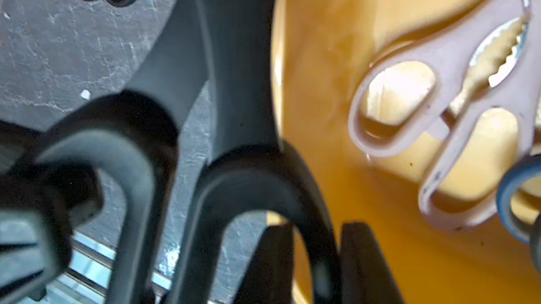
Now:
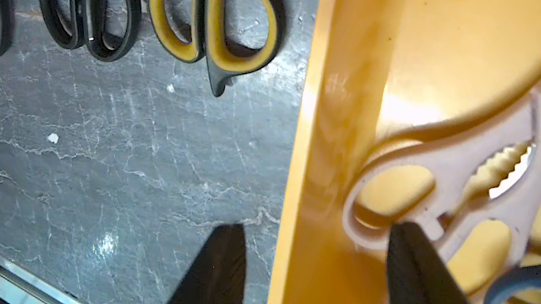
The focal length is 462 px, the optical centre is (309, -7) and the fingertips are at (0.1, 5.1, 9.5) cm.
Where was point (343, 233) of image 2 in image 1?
[351, 145]
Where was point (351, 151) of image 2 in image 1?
[350, 59]
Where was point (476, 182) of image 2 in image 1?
[476, 74]
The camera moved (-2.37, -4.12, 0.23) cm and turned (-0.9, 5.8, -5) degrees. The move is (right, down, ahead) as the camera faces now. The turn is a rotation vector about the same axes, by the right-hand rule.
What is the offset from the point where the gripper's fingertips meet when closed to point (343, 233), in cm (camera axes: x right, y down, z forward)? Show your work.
In image 1: (351, 145)
Lens distortion: small
Without the rotation = (351, 145) rotated by (0.9, -5.8, 5) degrees = (291, 138)
Parallax in y = 138 − 233 = -95 px
Pixels from centre = 138 − (-7) = 145 px
Depth = (focal length × move down − pixels from centre × move ahead) ÷ parallax = (462 × (-4.12) − 145 × 0.23) ÷ (-95) = (-1903.44 − 33.35) ÷ (-95) = -1936.79 ÷ (-95) = 20.4 cm
Right of the camera ≈ 1.5 cm
Down from the camera ≈ 9.9 cm
Offset = (right, down, depth) − fingertips = (1.5, 9.9, 20.4) − (0.1, 5.1, 9.5) = (1.4, 4.8, 10.9) cm
Would closing now pinch that exact spot? no
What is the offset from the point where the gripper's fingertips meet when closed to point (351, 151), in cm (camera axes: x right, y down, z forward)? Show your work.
In image 1: (350, 59)
Lens distortion: small
Without the rotation = (350, 59) rotated by (0.9, -5.8, 5) degrees = (298, 53)
Parallax in y = 53 − 151 = -98 px
Pixels from centre = 53 − (-7) = 60 px
Depth = (focal length × move down − pixels from centre × move ahead) ÷ parallax = (462 × (-4.12) − 60 × 0.23) ÷ (-98) = (-1903.44 − 13.8) ÷ (-98) = -1917.24 ÷ (-98) = 19.6 cm
Right of the camera ≈ 1.8 cm
Down from the camera ≈ 6.3 cm
Offset = (right, down, depth) − fingertips = (1.8, 6.3, 19.6) − (0.1, 5.1, 9.5) = (1.7, 1.2, 10.1) cm
Would closing now pinch that exact spot? no
